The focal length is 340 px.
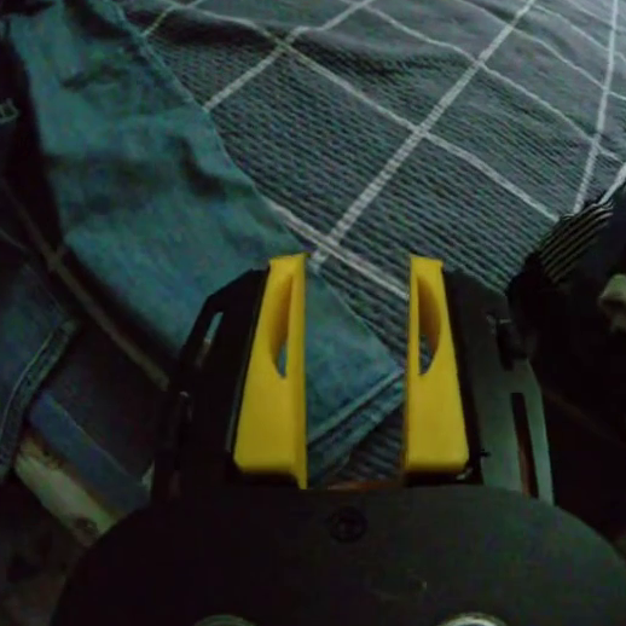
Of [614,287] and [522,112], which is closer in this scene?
[614,287]

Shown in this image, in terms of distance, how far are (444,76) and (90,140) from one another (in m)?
0.43

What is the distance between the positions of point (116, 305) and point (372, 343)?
21.7cm

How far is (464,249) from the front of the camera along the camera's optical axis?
289mm

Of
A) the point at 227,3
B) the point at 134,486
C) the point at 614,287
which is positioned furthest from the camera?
the point at 227,3

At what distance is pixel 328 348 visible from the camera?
0.26 metres

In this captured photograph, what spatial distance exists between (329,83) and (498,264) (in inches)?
10.62

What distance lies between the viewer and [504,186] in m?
0.30

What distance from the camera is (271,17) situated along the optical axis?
1.154 ft

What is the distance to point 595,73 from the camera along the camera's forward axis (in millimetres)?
351

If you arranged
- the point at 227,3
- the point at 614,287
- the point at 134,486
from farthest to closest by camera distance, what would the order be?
1. the point at 227,3
2. the point at 134,486
3. the point at 614,287

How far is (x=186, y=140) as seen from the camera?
0.31m

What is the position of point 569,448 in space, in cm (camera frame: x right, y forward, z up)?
(22.9, 24.6, -13.6)

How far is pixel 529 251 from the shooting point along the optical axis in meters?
0.29

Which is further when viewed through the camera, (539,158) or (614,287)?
(539,158)

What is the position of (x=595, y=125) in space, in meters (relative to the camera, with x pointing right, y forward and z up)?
(0.397, 0.325, 0.261)

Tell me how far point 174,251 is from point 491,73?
1.479 feet

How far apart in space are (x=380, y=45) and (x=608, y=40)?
580 millimetres

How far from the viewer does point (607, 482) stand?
0.761 feet

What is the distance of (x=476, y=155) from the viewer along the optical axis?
12.23 inches

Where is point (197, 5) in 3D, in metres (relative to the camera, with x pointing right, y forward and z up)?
(-0.191, 0.354, 0.428)

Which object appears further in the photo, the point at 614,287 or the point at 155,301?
the point at 155,301

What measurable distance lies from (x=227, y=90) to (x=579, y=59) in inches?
23.07
